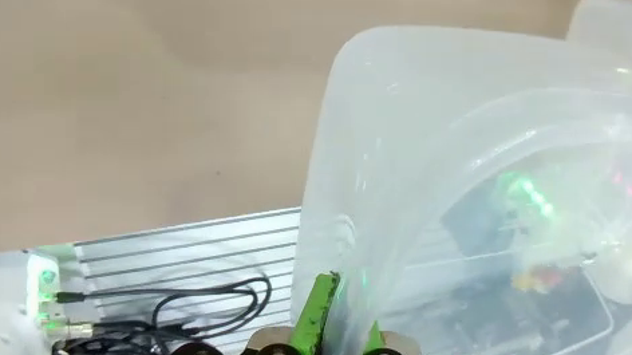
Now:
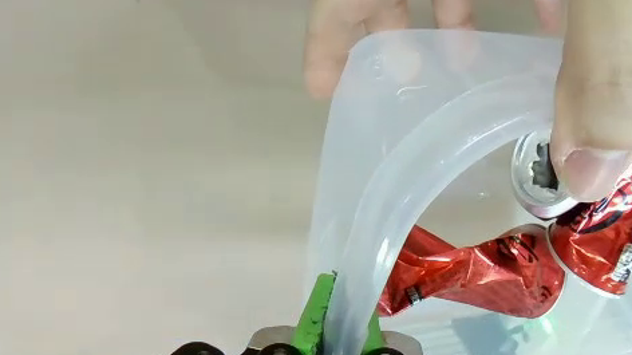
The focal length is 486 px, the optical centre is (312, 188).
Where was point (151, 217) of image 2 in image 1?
[28, 9]
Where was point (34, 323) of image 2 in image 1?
out of view
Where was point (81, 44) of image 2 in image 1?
out of view
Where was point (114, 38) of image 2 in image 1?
out of view
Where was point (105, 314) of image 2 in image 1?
out of view
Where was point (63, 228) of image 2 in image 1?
out of view
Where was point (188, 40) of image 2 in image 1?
out of view
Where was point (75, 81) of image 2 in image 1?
out of view
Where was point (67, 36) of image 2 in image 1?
out of view
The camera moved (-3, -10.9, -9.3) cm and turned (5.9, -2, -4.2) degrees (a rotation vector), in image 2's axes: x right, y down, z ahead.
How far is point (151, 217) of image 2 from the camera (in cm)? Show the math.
Same point in image 1: (28, 9)
Lens distortion: too large to triangulate
Depth by eye ≈ 33.8 cm
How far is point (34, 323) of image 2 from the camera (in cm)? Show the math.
Same point in image 1: out of view, so can't triangulate
Depth by eye ≈ 37.0 cm
